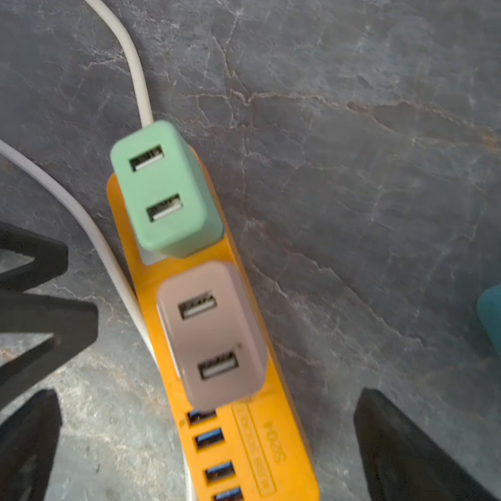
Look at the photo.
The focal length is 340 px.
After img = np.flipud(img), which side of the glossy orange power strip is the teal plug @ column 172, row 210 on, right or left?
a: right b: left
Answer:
b
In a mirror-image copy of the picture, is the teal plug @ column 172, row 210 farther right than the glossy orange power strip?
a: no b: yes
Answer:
b
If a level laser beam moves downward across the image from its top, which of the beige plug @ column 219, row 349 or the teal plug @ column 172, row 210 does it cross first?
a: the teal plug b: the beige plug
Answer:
a
